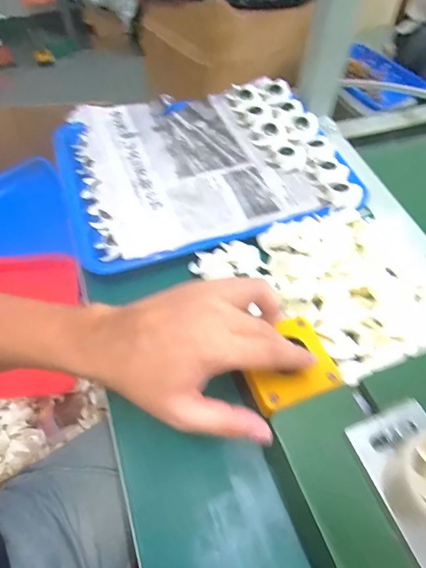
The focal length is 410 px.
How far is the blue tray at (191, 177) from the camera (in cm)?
49.9
